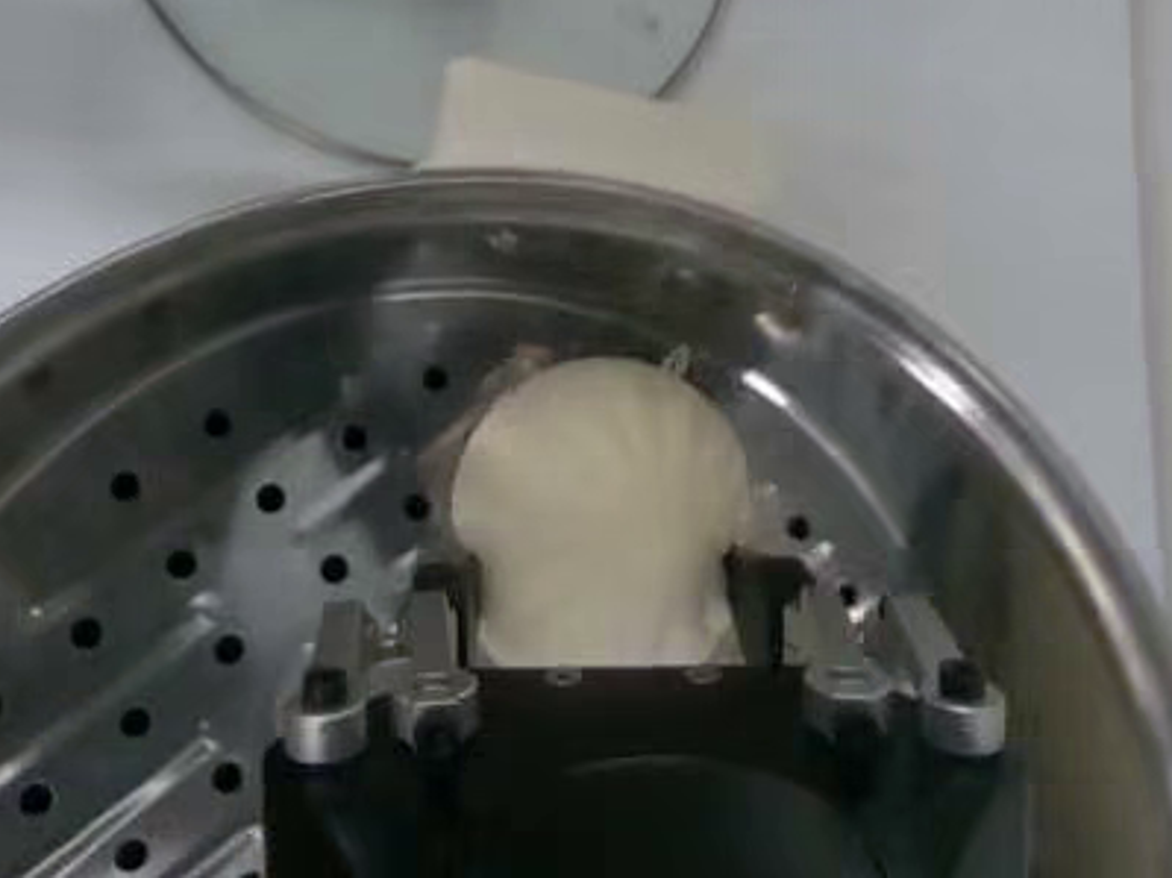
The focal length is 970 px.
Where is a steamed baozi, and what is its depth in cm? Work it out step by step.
Location: (597, 500)
Edges: (450, 510), (756, 510)
Size in the image = 756 - 450 = 306 px
Actual size ~ 7.6 cm
Depth = focal length * actual size / size in the image = 970 * 7.6 / 306 = 24.1 cm
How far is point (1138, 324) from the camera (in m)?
0.477
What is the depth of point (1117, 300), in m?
0.476
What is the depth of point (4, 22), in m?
0.388
